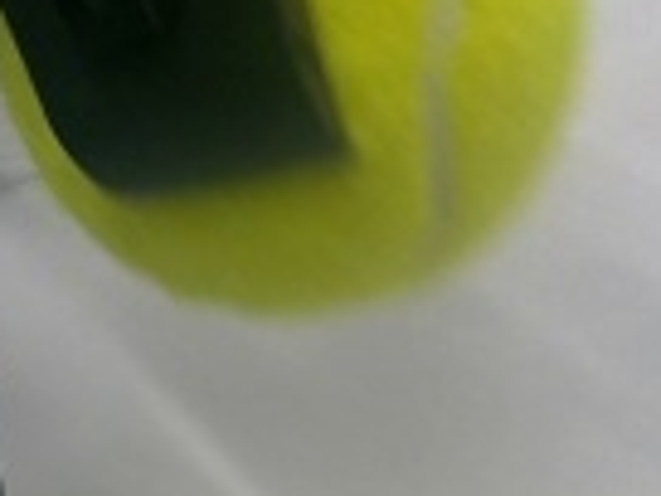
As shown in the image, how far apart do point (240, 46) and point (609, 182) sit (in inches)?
8.02

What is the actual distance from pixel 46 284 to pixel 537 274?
112mm

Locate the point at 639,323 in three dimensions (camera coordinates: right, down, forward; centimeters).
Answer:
(6.7, 1.6, 22.2)

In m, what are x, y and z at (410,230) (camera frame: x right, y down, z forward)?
(0.008, -0.002, 0.106)

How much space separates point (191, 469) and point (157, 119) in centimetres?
11.8

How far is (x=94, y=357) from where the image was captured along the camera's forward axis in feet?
0.73

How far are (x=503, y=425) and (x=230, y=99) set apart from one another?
0.420 feet

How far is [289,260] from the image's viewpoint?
10.8 cm

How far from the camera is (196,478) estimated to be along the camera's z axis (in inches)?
7.58

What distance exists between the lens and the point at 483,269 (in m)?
0.24

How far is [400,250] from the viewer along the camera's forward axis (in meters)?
0.11

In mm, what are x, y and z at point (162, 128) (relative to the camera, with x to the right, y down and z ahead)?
(-13, -10, 89)

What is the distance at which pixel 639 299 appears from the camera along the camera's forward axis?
9.06 inches

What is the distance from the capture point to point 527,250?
248 millimetres

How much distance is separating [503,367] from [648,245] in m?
0.06

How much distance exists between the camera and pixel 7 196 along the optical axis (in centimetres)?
28.0

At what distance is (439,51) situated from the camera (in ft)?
0.34
